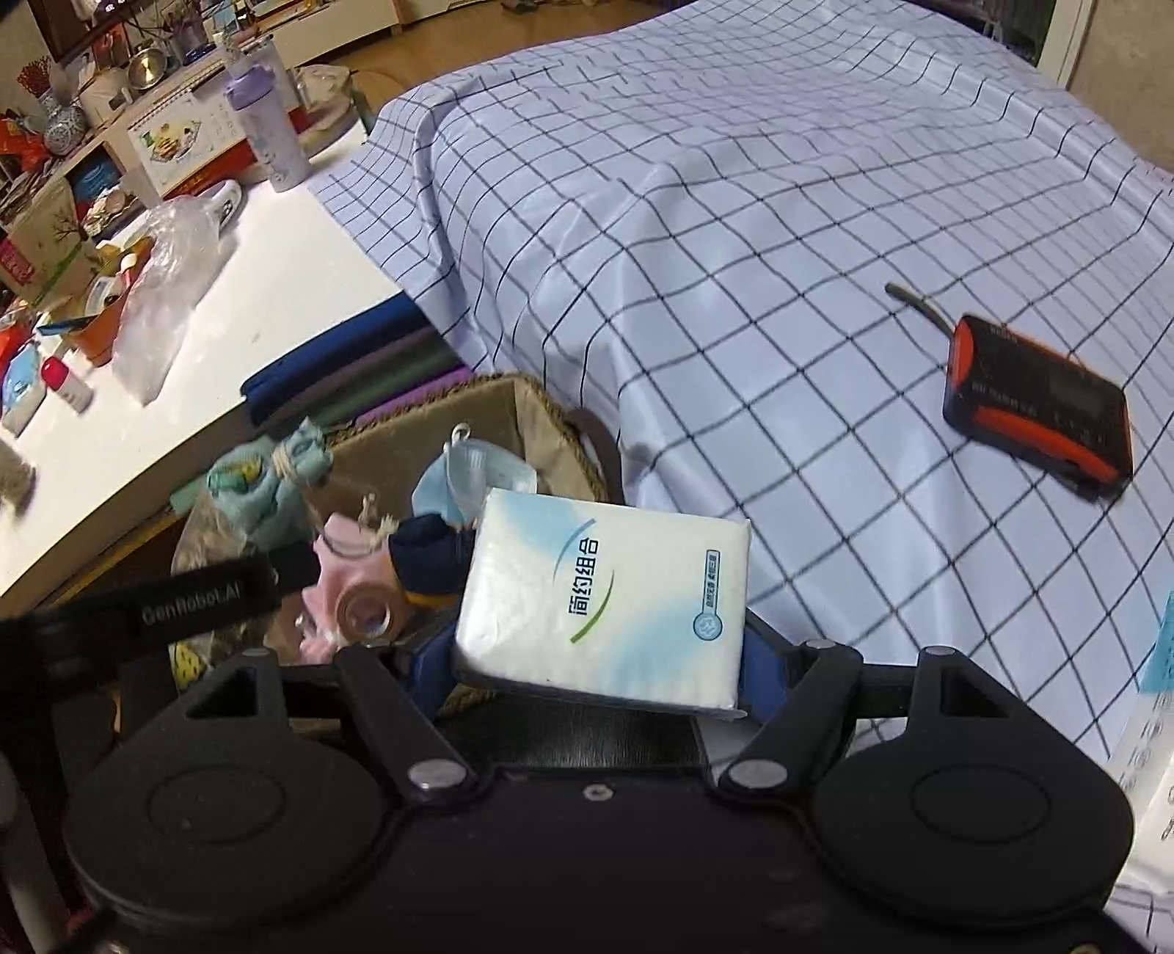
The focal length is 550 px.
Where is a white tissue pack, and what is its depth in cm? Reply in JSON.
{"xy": [593, 601], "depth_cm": 12.0}
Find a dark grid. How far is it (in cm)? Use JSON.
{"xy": [670, 216], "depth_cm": 31.5}
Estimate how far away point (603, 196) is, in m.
0.333
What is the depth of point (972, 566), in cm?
20.7
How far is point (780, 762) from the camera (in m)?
0.058
